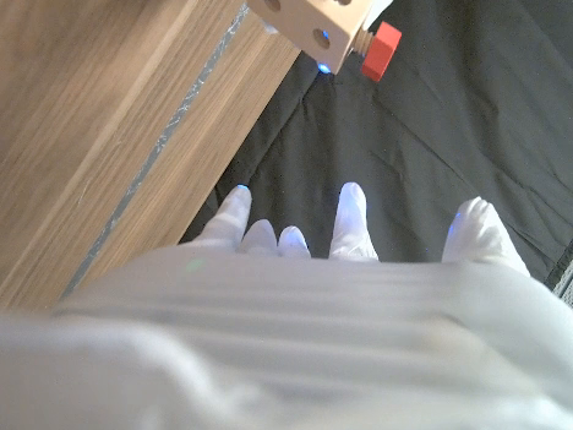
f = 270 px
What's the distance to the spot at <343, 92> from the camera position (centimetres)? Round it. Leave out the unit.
60
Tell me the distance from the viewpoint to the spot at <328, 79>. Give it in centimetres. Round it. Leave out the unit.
60
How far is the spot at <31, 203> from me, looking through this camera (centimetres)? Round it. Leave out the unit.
25
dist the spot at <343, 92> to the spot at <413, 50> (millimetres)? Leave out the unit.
187
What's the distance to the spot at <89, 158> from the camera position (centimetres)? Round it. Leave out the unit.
28
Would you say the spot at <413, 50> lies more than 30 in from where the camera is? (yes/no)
No
